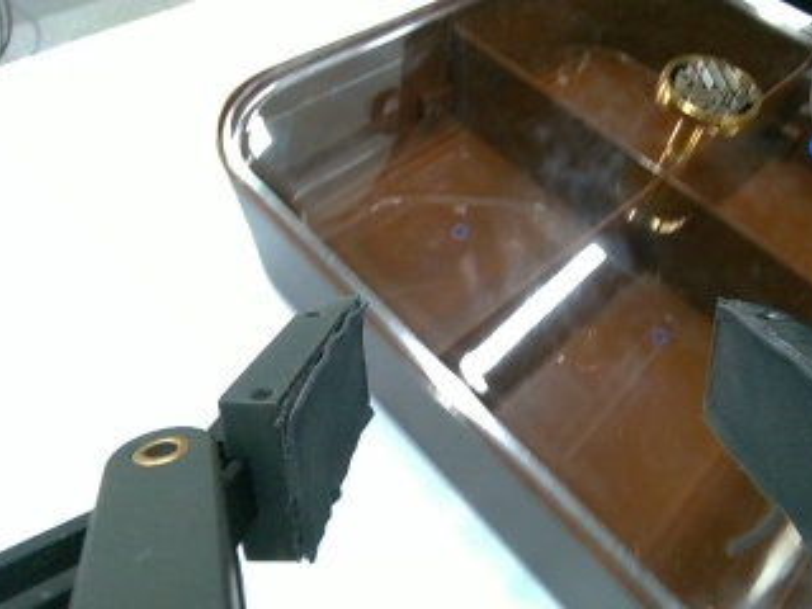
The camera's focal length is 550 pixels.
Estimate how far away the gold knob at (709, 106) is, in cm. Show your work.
Physical size: about 2.9 cm
Opposite edges: (670, 111), (758, 101)
Size in pixels = sqrt((758 - 670)^2 + (111 - 101)^2) = 89 px
Depth = focal length * physical size / size in pixels = 550 * 2.9 / 89 = 17.9 cm
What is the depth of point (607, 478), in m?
0.196
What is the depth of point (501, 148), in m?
0.270
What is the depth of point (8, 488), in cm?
17.7
